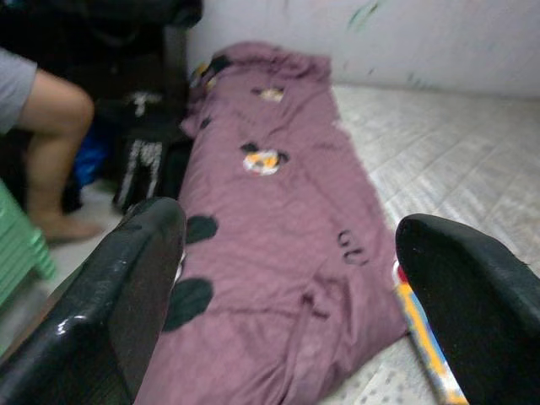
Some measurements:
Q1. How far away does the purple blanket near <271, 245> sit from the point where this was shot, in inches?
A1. about 24.0 inches

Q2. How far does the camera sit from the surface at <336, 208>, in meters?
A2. about 0.719 meters

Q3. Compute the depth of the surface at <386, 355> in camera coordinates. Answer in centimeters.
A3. about 47.8 centimeters

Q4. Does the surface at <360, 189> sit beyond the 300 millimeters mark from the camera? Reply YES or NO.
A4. YES

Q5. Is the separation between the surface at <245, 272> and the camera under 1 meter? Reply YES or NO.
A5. YES

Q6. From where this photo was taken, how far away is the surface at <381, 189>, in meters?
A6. about 0.834 meters

